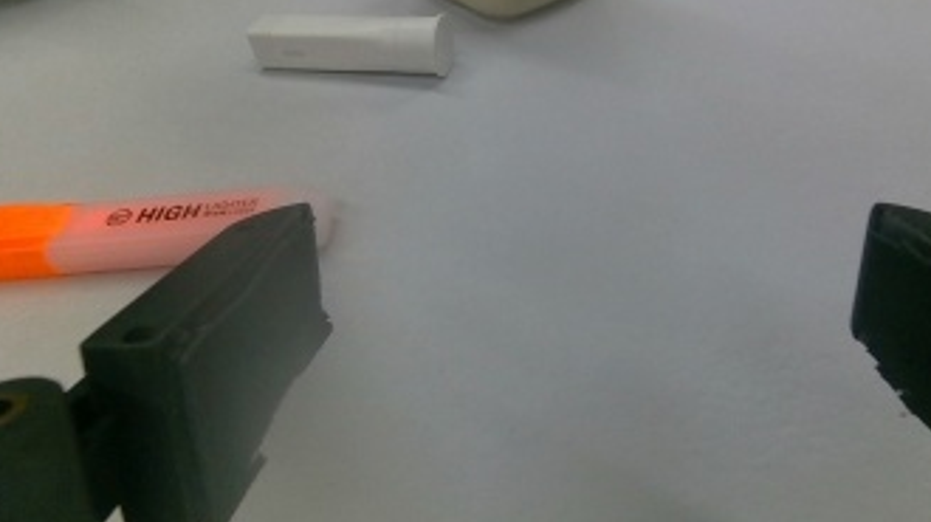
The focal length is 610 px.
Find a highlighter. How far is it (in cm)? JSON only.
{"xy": [23, 238], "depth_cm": 18.4}
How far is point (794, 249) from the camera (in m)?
0.194
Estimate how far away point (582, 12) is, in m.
0.316
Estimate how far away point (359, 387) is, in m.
0.162
